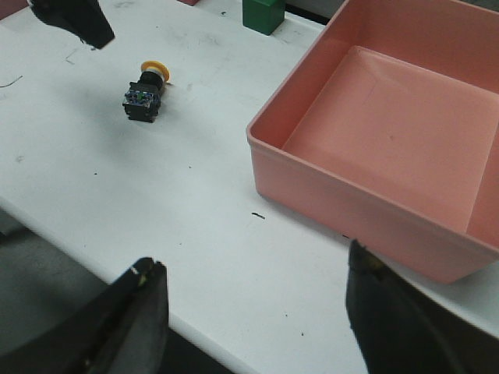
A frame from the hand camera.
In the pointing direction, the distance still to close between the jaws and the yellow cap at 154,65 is 0.421 m.
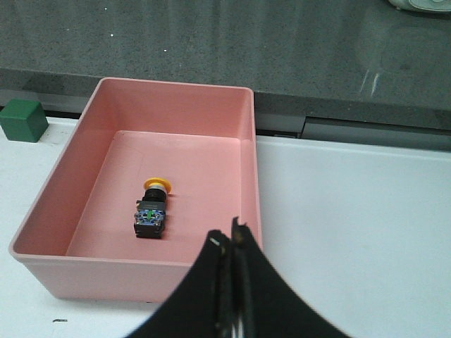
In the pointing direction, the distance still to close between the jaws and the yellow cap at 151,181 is 0.339 m.
